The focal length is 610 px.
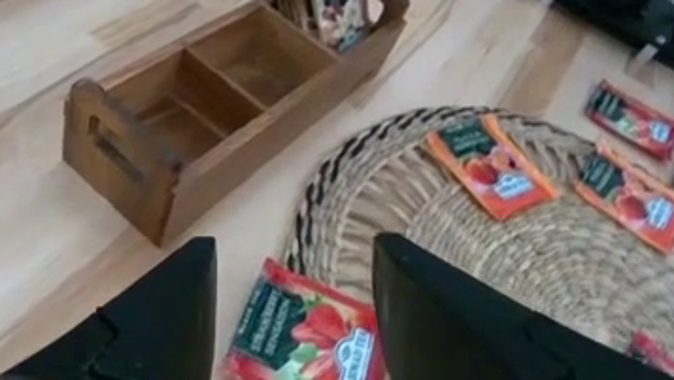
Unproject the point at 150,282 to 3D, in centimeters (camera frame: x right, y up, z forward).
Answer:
(-2.6, -1.3, 8.3)

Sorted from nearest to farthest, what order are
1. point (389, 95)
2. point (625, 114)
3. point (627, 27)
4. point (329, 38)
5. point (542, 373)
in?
point (542, 373) < point (329, 38) < point (389, 95) < point (625, 114) < point (627, 27)

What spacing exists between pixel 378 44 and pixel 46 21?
22.3 cm

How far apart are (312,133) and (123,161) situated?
147 millimetres

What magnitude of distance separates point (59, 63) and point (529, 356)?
36.1cm

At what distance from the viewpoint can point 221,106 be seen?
13.74 inches

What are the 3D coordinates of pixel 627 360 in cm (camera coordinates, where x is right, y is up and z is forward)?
(3.0, -1.7, 6.9)

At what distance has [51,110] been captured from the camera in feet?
1.094

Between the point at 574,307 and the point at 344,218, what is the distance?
145 millimetres

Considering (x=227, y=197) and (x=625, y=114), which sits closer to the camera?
(x=227, y=197)

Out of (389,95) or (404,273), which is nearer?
(404,273)

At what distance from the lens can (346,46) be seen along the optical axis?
0.417 meters

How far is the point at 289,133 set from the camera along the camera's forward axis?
37.5 cm

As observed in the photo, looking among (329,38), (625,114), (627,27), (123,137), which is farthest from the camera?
(627,27)

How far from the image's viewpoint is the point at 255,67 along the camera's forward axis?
1.335 ft

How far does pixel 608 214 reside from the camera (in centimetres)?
44.6

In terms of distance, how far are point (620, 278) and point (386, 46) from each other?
211 millimetres

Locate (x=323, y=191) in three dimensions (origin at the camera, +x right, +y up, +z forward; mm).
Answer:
(-9, -1, 370)

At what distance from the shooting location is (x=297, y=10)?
0.388 m

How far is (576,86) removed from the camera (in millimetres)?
556

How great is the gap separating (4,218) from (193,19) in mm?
211

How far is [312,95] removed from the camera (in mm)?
365

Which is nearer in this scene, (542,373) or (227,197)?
(542,373)
